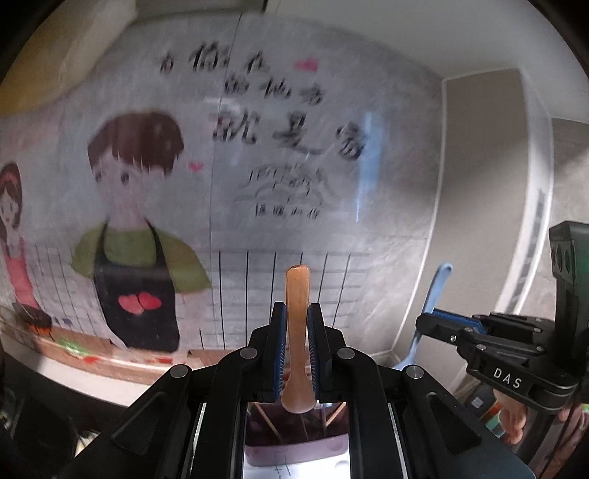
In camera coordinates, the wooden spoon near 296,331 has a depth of 125mm.
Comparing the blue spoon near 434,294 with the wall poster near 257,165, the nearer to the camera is the blue spoon.
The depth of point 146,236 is 278mm.
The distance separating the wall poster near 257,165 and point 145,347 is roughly 386mm.
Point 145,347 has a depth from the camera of 335mm.
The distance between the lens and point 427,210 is 383mm.
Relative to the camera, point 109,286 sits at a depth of 283mm.
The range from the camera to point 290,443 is 254mm.
